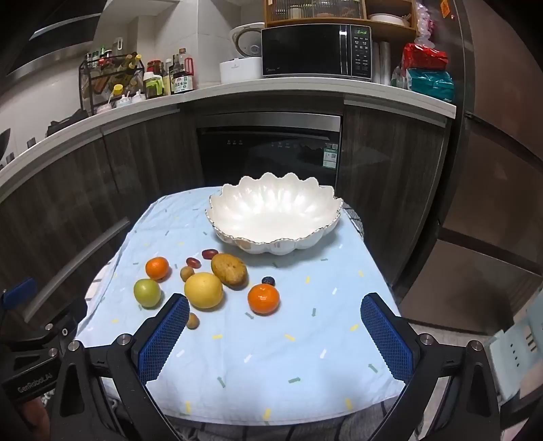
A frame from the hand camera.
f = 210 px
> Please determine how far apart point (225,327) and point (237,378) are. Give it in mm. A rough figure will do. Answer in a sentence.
The straight-line distance between point (225,327) and point (237,378) is 79 mm.
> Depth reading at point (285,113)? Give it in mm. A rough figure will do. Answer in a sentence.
Point (285,113) appears at a camera distance of 588 mm.
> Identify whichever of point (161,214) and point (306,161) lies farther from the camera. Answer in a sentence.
Checking point (161,214) against point (306,161), the farther from the camera turns out to be point (306,161).
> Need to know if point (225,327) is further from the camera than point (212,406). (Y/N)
Y.
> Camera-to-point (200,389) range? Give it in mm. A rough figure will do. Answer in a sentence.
The image puts point (200,389) at a depth of 191 mm.
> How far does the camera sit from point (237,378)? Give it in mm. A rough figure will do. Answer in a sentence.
From the look of it, point (237,378) is 208 mm from the camera.
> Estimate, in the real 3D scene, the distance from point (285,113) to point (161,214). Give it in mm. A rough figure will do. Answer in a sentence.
The distance from point (285,113) to point (161,214) is 486 mm.
